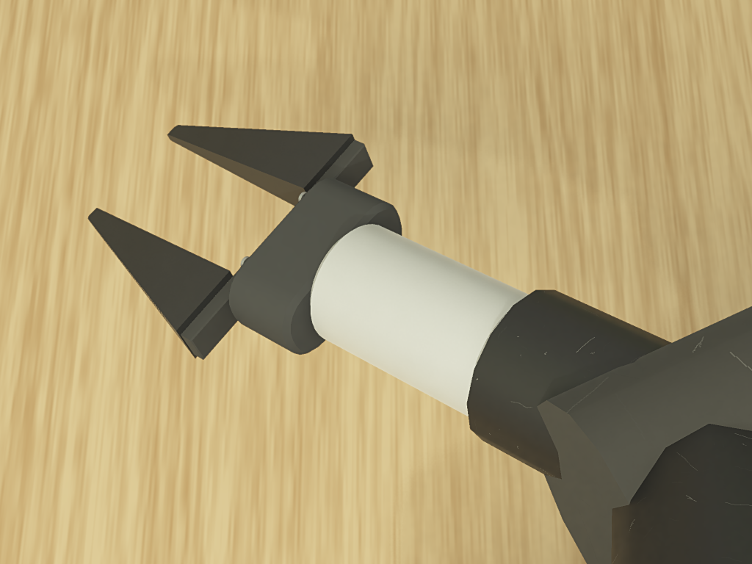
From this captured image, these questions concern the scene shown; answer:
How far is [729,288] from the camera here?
675mm

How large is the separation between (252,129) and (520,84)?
0.232m

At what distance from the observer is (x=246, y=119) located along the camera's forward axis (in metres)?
0.717

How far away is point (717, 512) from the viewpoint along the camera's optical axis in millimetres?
338

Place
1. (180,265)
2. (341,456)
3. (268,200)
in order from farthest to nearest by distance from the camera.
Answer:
(268,200) → (341,456) → (180,265)

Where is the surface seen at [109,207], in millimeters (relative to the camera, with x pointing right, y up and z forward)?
(-138, 39, 692)

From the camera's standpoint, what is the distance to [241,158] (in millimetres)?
532

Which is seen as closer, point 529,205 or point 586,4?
point 529,205

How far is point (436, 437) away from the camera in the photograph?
2.096 ft

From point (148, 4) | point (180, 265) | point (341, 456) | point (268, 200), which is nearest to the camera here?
point (180, 265)

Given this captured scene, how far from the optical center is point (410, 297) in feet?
1.461

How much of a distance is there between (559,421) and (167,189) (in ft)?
1.173

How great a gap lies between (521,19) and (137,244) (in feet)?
1.036

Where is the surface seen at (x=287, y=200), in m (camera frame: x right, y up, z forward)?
(-0.035, 0.032, 0.528)

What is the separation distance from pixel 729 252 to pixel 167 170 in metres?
0.296

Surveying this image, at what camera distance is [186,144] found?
553 millimetres

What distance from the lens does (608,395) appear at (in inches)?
15.13

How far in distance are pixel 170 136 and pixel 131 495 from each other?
0.580 feet

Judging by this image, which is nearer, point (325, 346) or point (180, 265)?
point (180, 265)

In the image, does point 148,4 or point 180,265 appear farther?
point 148,4

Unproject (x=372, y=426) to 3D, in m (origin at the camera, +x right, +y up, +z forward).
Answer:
(-0.002, -0.069, 0.641)

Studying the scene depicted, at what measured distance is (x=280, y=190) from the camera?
525mm

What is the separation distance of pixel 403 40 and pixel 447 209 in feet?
0.359
